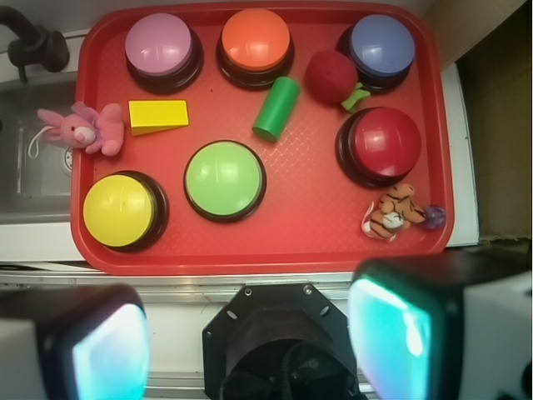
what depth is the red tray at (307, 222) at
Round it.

About 30 cm.

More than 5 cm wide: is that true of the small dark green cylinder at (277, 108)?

No.

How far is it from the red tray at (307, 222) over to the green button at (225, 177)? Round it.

Estimated: 10 cm.

